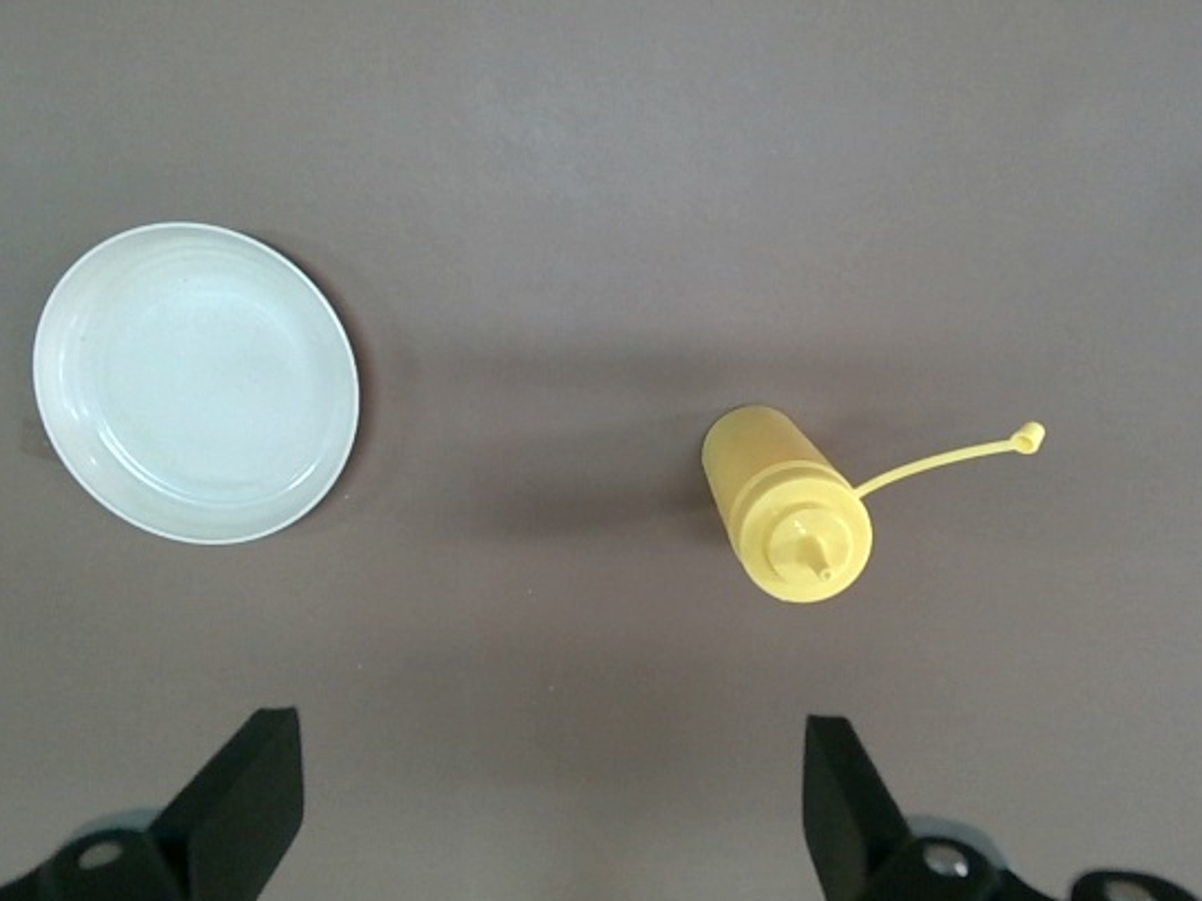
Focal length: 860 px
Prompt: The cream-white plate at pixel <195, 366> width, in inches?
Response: 7.7 in.

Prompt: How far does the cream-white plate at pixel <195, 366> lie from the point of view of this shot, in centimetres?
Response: 53.5 cm.

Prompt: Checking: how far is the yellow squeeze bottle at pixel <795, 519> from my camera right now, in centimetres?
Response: 38.6 cm.

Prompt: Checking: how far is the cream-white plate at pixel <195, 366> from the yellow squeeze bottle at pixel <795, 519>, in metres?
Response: 0.384 m.

